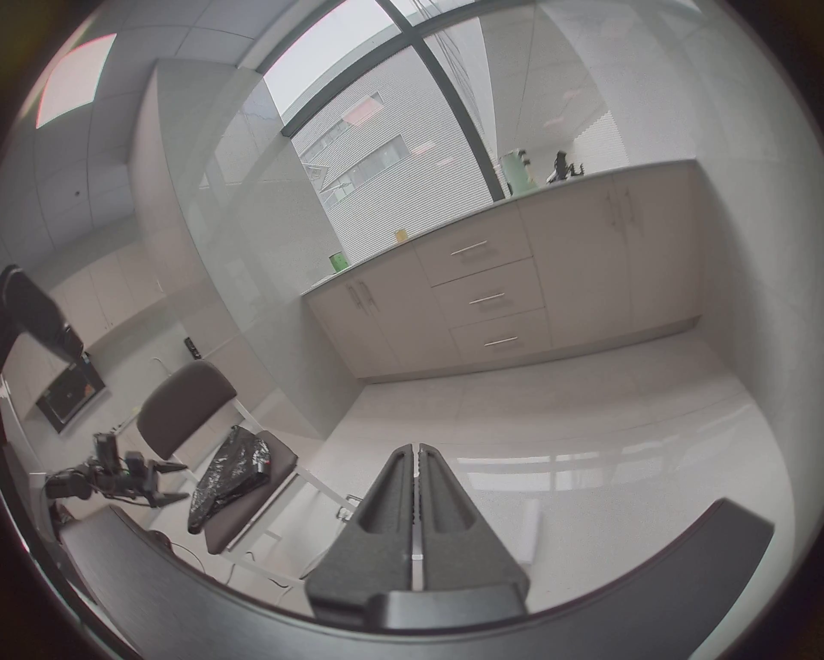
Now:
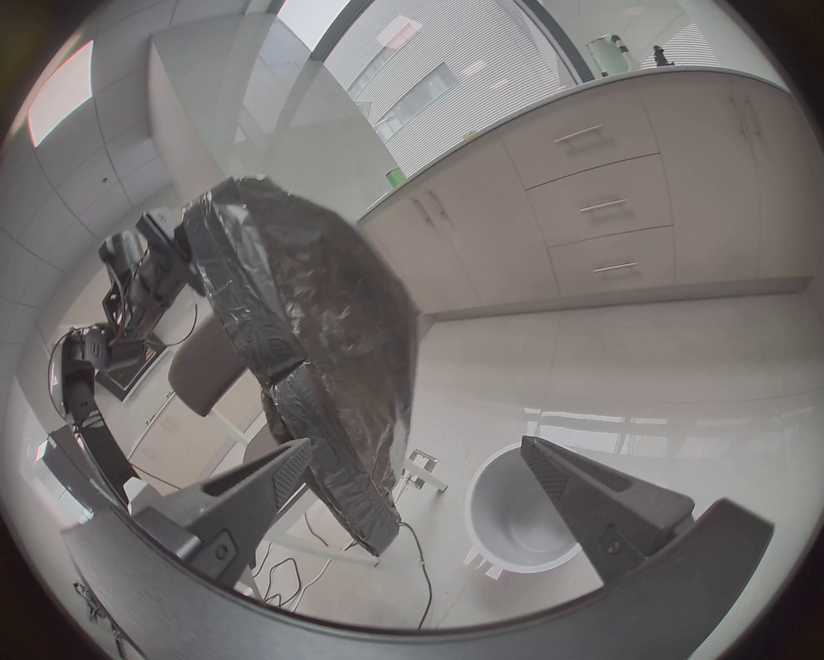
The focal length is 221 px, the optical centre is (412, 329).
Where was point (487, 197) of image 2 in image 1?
[403, 290]
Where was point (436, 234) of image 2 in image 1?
[365, 315]
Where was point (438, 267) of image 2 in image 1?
[367, 340]
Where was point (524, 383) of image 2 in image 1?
[434, 434]
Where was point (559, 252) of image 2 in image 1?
[459, 332]
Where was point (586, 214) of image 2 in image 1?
[476, 304]
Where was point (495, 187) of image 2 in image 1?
[410, 284]
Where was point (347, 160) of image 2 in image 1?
[298, 239]
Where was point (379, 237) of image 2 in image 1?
[319, 311]
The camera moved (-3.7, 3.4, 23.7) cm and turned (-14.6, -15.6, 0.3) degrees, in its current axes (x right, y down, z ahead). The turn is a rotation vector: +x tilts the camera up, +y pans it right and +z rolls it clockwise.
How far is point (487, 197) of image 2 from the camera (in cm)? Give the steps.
Same point in image 1: (403, 290)
Lens distortion: too large to triangulate
Estimated depth ≈ 69.3 cm
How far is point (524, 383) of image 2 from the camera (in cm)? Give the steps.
Same point in image 1: (434, 434)
Lens distortion: too large to triangulate
Estimated depth ≈ 74.4 cm
